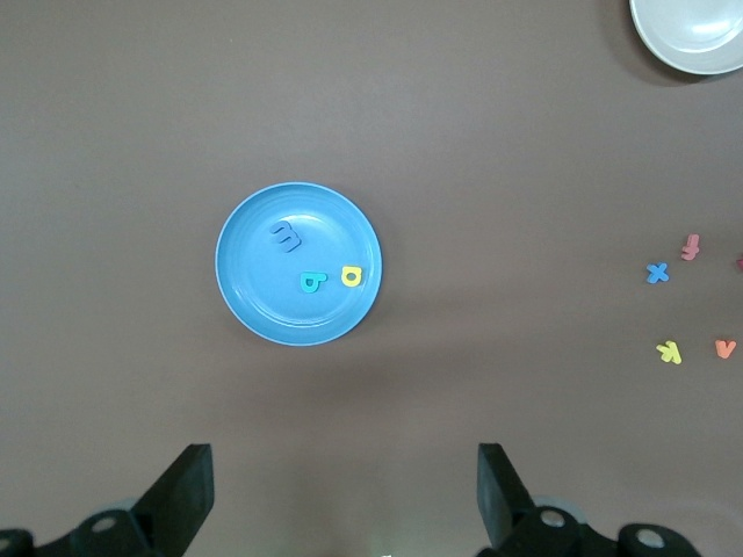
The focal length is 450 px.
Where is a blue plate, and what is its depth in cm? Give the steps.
Position in the image: (297, 263)
Opposite edges: (216, 263), (381, 263)
Apparent size = 381 - 216 = 165 px
Physical size ≈ 19.6 cm
Distance = focal length * physical size / apparent size = 450 * 19.6 / 165 = 53.5 cm
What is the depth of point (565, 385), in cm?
60.0
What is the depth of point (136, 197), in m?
0.540
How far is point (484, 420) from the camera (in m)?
0.605
